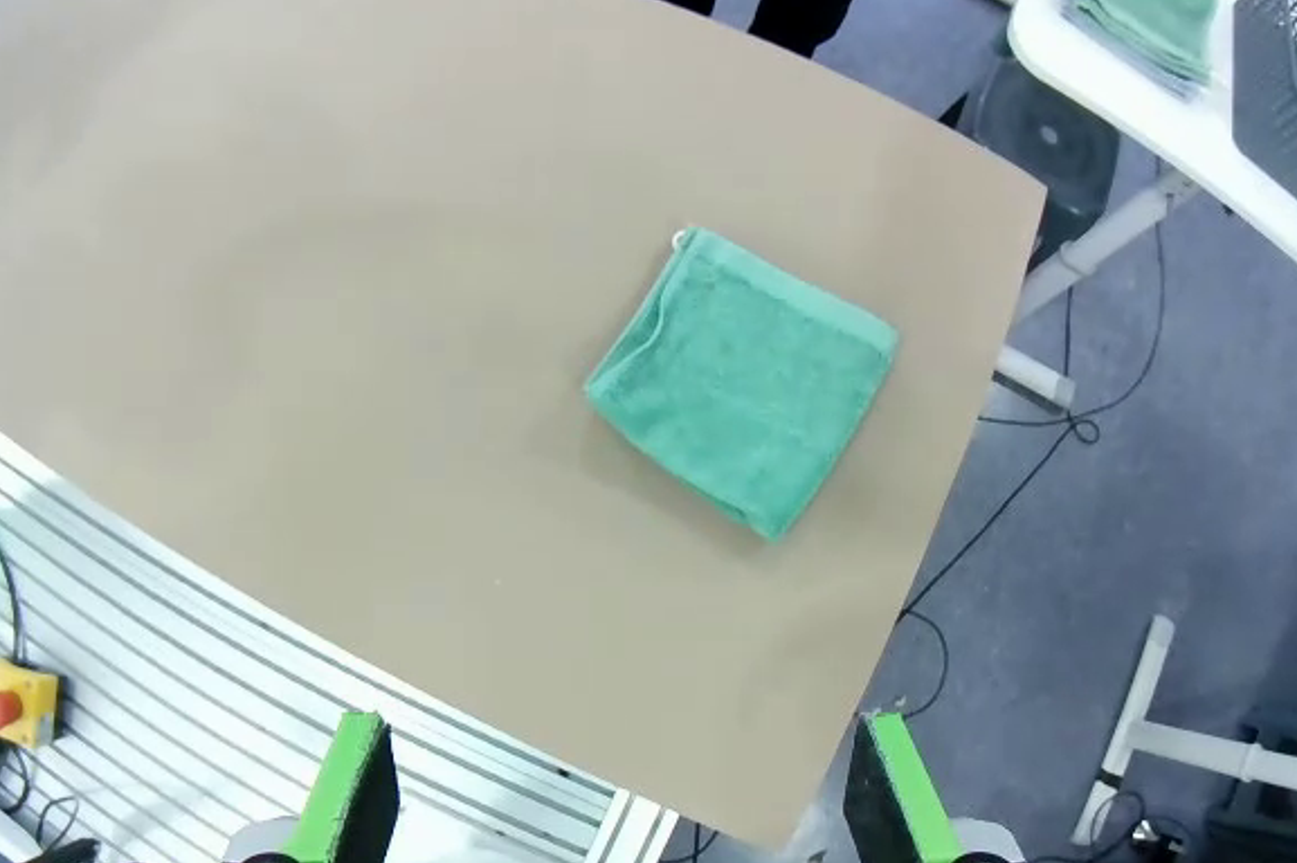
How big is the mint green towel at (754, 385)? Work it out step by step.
Real size ≈ 17.2 cm
Edge pixels: (639, 312), (846, 443)
Size in pixels = √((846 - 639)² + (443 - 312)²) = 245 px
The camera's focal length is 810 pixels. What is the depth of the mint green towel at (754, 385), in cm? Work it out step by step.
Distance from the camera = focal length × real size / size in pixels = 810 × 17.2 / 245 = 56.9 cm
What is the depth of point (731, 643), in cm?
56.6
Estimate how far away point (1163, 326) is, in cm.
154.4
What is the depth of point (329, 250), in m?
0.593
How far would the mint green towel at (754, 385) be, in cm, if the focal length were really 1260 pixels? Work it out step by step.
Distance from the camera = focal length × real size / size in pixels = 1260 × 17.2 / 245 = 88.5 cm
